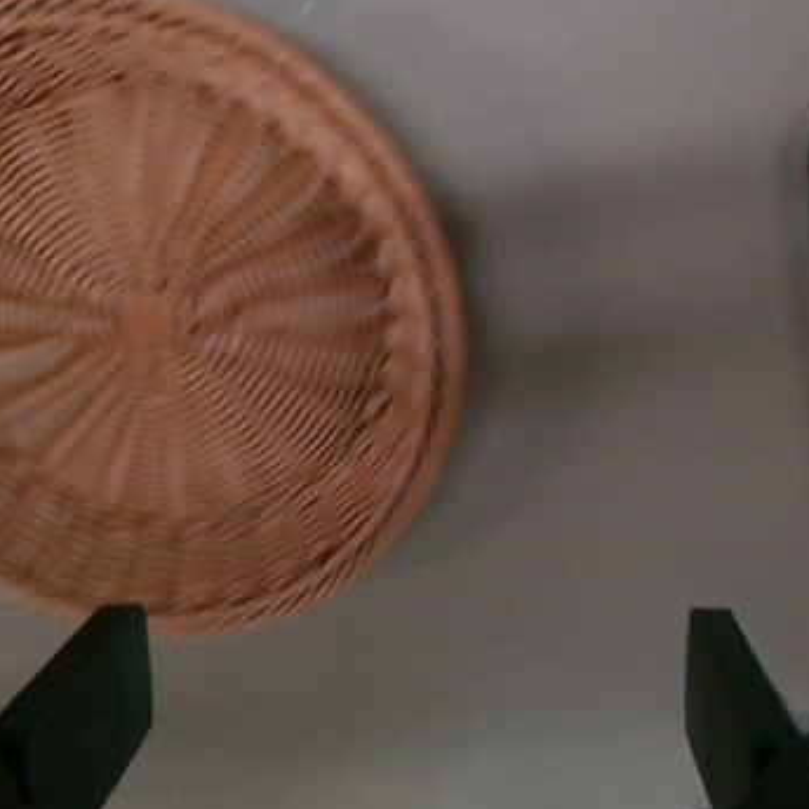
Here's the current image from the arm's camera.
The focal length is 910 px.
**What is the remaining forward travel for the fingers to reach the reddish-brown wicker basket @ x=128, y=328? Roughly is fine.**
28 centimeters

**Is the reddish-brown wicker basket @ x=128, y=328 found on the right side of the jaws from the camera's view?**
no

